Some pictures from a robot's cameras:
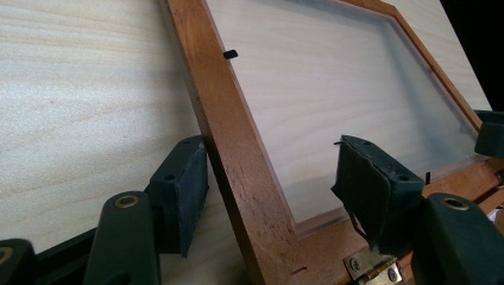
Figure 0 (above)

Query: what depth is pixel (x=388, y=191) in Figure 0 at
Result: 3 in.
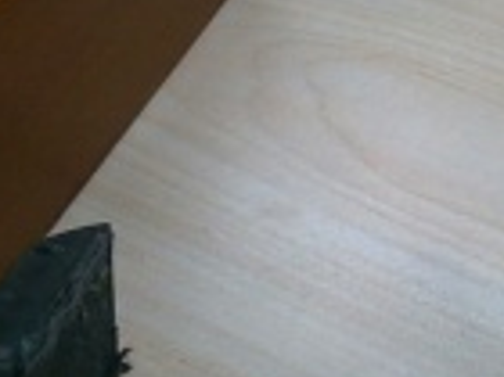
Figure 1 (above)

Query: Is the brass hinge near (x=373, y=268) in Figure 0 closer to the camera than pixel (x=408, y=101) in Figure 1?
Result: Yes.
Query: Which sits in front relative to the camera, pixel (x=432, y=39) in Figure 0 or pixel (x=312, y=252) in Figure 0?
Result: Pixel (x=312, y=252) in Figure 0.
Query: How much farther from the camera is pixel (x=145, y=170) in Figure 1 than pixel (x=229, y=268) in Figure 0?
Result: 2 in.
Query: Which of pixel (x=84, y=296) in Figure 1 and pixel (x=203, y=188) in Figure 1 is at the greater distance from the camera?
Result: Pixel (x=203, y=188) in Figure 1.
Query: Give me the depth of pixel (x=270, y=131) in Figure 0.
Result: 6 in.
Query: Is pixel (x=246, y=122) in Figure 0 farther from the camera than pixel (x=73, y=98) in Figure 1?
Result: No.
